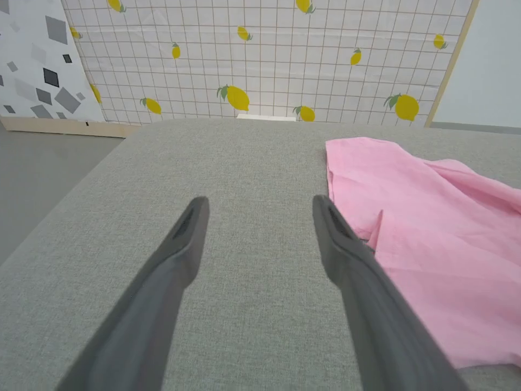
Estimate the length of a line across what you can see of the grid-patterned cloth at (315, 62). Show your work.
True size ≈ 123.3 cm
Endpoints: (84, 62), (449, 62)
Apparent size = 449 − 84 = 365 px
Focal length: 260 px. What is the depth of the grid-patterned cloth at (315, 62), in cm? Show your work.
Depth = focal length × true size ÷ apparent size = 260 × 123.3 ÷ 365 = 87.8 cm
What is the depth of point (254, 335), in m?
0.196
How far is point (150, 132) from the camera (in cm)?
46.8
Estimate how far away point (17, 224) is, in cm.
79.6
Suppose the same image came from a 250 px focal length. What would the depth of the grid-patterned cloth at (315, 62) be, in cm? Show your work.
Depth = focal length × true size ÷ apparent size = 250 × 123.3 ÷ 365 = 84.5 cm
